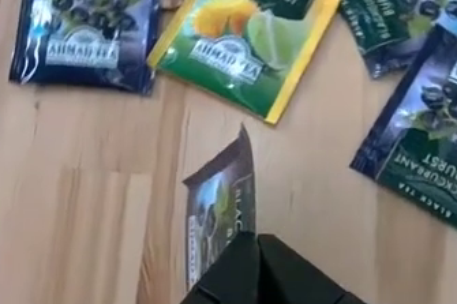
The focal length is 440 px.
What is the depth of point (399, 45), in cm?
19.6
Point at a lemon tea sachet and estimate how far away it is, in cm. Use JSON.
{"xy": [239, 40], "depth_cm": 20.0}
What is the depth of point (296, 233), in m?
0.18
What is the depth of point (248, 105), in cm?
19.2
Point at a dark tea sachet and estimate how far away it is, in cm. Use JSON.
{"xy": [87, 34], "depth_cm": 19.9}
